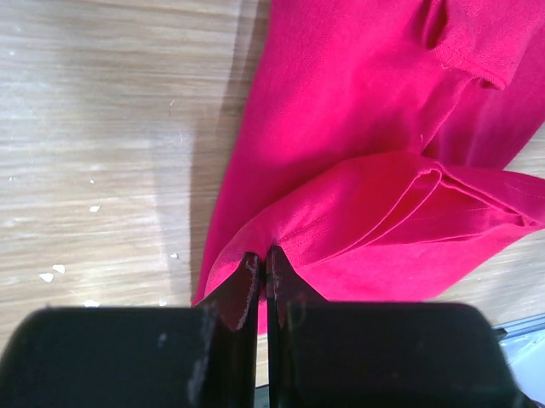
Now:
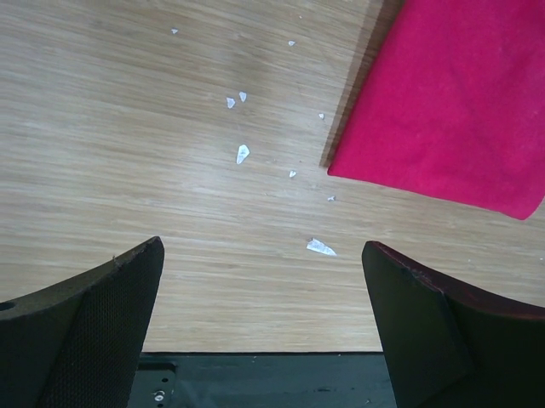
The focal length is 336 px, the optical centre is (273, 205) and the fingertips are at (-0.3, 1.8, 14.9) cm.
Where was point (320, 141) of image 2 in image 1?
[183, 274]
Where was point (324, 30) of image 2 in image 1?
[134, 184]
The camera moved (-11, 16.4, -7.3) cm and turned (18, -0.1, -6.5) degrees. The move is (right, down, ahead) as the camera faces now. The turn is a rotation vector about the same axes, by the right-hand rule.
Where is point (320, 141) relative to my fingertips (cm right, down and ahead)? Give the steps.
In image 1: (183, 274)
Lens distortion: small
Corrected for the turn = (183, 274) rotated by (-18, 0.1, 6.5) degrees = (158, 383)
Parallax in y = 383 - 141 = 242 px
Pixels from centre = 383 - 205 = 178 px
Depth = (focal length × move down - pixels from centre × move ahead) / parallax = (336 × 16.4 - 178 × (-7.3)) / 242 = (5510.4 - (-1299.4)) / 242 = 6809.8 / 242 = 28.1 cm
Right of the camera = (x - centre x) × depth / focal length = (320 - 273) × 28.1 / 336 = 3.9 cm
Down from the camera = (y - centre y) × depth / focal length = (141 - 205) × 28.1 / 336 = -5.4 cm
From the fingertips = (right, down, depth) - fingertips = (3.9, -5.4, 28.1) - (-0.3, 1.8, 14.9) = (4.2, -7.2, 13.2) cm
Between the fingers? no
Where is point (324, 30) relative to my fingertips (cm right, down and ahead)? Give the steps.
In image 1: (134, 184)
Lens distortion: small
Corrected for the turn = (134, 184) rotated by (-18, 0.1, 6.5) degrees = (129, 275)
Parallax in y = 275 - 30 = 245 px
Pixels from centre = 275 - 205 = 70 px
Depth = (focal length × move down - pixels from centre × move ahead) / parallax = (336 × 16.4 - 70 × (-7.3)) / 245 = (5510.4 - (-511)) / 245 = 6021.4 / 245 = 24.6 cm
Right of the camera ≈ 3.8 cm
Down from the camera ≈ -13.0 cm
From the fingertips = (right, down, depth) - fingertips = (3.8, -13.0, 24.6) - (-0.3, 1.8, 14.9) = (4.1, -14.8, 9.7) cm
Between the fingers? no
